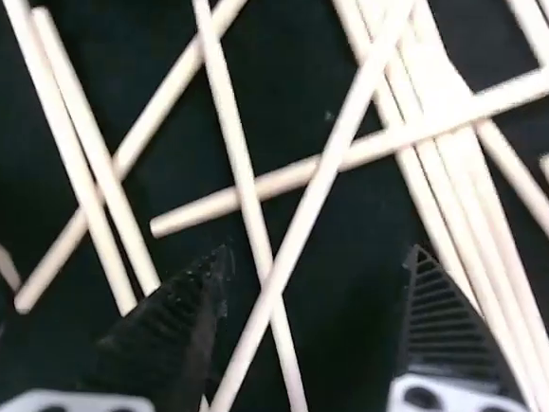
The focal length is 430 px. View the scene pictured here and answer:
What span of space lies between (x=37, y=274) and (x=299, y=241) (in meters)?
0.088

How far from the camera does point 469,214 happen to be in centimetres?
13.8

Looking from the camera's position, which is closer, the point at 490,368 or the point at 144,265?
the point at 490,368

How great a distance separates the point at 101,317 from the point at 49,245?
30 mm

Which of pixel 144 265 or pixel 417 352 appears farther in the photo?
pixel 144 265

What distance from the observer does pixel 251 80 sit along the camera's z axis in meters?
0.131

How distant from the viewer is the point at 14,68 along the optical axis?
131 millimetres

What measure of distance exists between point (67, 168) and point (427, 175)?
0.112m

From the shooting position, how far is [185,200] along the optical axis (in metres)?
0.138

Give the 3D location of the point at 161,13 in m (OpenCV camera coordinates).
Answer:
(-0.034, -0.058, 0.128)

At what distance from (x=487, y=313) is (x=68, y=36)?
0.524 ft

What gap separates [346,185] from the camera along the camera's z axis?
137 mm

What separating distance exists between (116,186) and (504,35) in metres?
0.126

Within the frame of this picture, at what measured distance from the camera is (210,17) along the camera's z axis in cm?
12.7

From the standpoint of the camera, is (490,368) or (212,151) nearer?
(490,368)

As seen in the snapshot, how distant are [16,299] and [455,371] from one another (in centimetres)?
13.7

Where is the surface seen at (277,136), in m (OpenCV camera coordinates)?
(0.001, -0.022, 0.135)

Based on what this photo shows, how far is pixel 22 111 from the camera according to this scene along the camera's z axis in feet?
0.436

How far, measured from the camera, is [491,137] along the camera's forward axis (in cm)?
13.3

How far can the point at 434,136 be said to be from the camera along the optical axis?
132 millimetres

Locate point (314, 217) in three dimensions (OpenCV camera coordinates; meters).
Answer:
(0.012, 0.004, 0.134)
